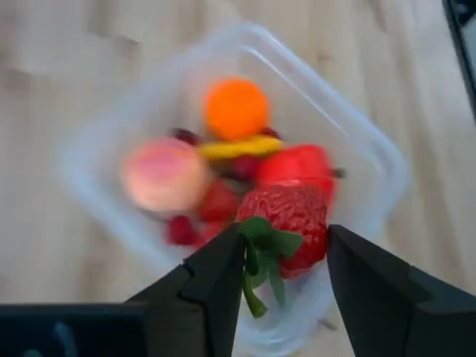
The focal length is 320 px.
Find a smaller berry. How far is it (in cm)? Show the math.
Pixel: (181, 233)
Edges: (182, 215), (182, 245)
Apparent size = 245 - 215 = 30 px
Actual size ~ 2.1 cm
Depth = focal length * actual size / apparent size = 320 * 2.1 / 30 = 22.4 cm
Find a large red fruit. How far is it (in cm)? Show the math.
Pixel: (290, 204)
Edges: (263, 186), (321, 259)
Apparent size = sqrt((321 - 263)**2 + (259 - 186)**2) = 93 px
Actual size ~ 3.3 cm
Depth = focal length * actual size / apparent size = 320 * 3.3 / 93 = 11.4 cm
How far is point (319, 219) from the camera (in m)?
0.109
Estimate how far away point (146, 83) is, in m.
0.275
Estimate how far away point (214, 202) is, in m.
0.228
